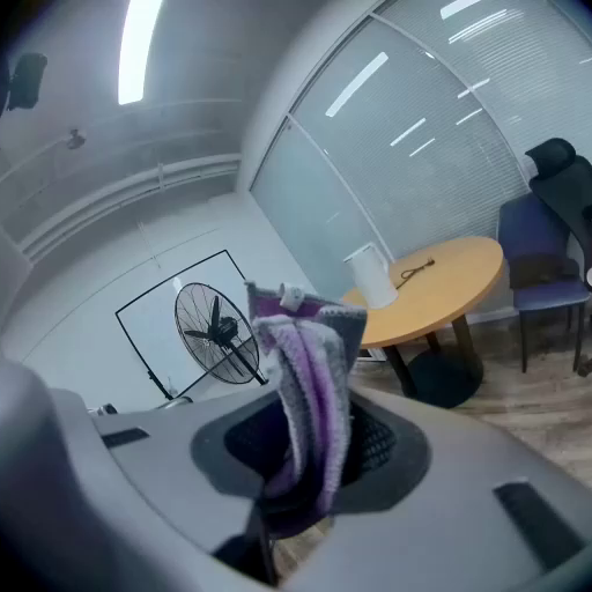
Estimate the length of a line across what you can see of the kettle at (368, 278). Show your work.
Real size ≈ 14.6 cm
Opposite edges: (356, 285), (387, 269)
Size in pixels = √((387 - 356)² + (285 - 269)²) = 35 px
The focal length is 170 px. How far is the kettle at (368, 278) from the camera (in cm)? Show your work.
Distance = focal length · real size / size in pixels = 170 · 14.6 / 35 = 70.9 cm
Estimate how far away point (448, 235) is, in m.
0.988
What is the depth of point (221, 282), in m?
1.563
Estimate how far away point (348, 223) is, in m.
1.446
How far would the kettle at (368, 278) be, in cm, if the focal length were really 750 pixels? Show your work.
Distance = focal length · real size / size in pixels = 750 · 14.6 / 35 = 312.9 cm
